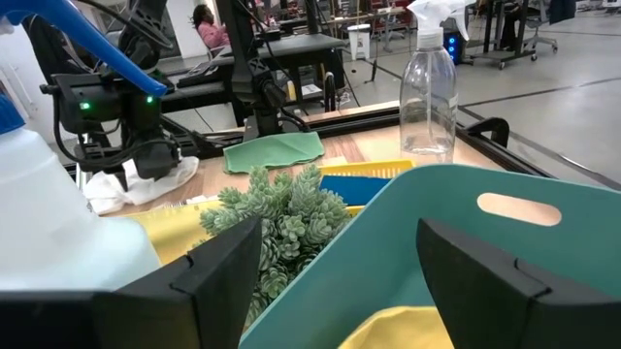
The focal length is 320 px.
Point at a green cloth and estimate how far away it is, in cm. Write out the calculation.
Location: (278, 150)
Edge pixels: (225, 159), (321, 144)
Size in the image = sqrt((321 - 225)^2 + (159 - 144)^2) = 97 px
Real size ≈ 19.8 cm
Distance = focal length * real size / size in the image = 320 * 19.8 / 97 = 65.3 cm
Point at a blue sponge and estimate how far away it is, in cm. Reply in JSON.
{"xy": [356, 188], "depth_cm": 40.3}
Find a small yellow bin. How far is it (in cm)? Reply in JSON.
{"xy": [375, 169], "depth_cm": 44.7}
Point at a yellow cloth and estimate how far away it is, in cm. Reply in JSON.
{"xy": [402, 328], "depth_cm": 21.6}
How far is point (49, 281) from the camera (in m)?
0.154
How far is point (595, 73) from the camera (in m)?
3.532
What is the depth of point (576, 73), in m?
3.617
